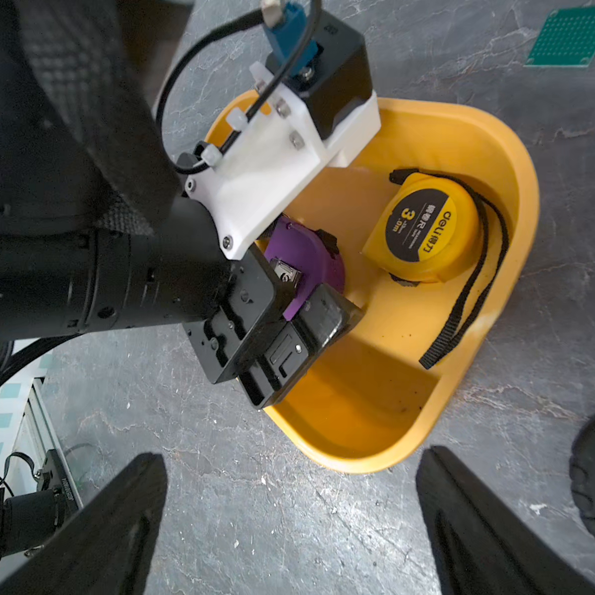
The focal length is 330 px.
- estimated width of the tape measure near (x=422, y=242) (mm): 55
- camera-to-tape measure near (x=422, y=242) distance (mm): 181
